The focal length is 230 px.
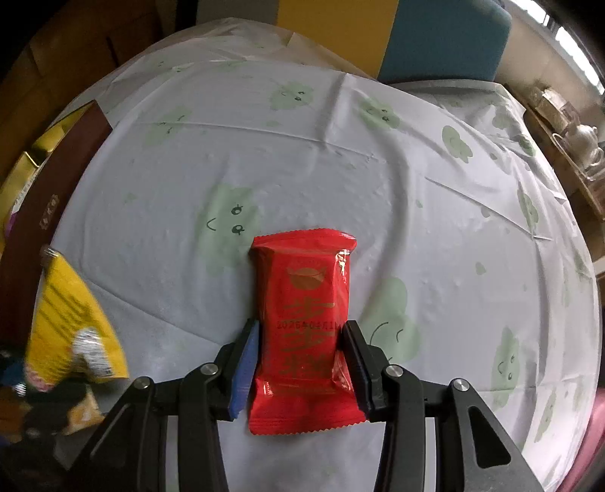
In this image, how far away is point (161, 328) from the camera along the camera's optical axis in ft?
0.386

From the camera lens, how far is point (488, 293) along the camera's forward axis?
0.138 m

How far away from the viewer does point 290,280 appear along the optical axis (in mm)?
117

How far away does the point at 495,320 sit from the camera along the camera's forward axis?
0.429ft

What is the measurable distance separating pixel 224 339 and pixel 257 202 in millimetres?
90

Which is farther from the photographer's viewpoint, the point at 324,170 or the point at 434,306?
the point at 324,170

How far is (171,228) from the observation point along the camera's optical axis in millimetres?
140

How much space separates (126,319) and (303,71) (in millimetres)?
327

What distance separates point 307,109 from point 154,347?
236 mm

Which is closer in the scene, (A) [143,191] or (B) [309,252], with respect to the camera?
(B) [309,252]

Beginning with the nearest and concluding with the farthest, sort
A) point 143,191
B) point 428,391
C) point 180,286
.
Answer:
point 428,391 → point 180,286 → point 143,191

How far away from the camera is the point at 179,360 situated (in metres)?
0.112

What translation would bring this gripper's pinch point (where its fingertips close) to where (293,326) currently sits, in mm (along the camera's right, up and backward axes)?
(-4, 7, 20)

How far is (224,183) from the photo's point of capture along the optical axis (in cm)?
15.5

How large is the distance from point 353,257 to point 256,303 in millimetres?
65

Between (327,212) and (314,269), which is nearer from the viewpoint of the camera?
(314,269)

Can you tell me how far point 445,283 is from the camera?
0.140 meters

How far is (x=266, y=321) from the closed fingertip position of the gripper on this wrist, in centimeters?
2.6

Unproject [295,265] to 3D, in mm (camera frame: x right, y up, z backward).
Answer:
(-2, -1, -120)

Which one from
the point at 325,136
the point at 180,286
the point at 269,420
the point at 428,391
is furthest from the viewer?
the point at 325,136

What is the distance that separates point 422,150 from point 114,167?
0.300 meters

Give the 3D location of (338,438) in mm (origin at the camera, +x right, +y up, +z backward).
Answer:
(21, -97, -102)

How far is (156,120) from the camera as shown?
181mm

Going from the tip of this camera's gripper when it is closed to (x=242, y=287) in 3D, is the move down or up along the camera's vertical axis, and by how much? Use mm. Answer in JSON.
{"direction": "up", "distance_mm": 23}

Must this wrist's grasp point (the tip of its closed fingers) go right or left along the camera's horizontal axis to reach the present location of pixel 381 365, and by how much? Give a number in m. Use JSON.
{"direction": "right", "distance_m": 0.032}

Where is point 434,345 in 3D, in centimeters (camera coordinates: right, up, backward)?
(8.6, -5.2, -12.4)
